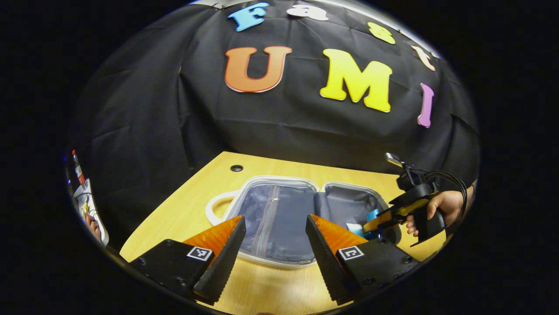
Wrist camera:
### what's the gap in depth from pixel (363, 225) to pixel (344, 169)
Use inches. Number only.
12.3

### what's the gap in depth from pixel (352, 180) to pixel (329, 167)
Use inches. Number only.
3.3

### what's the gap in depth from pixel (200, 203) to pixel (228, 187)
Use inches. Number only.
3.4

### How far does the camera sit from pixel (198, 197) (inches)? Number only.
13.7

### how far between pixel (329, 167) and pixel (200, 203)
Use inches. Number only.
21.4

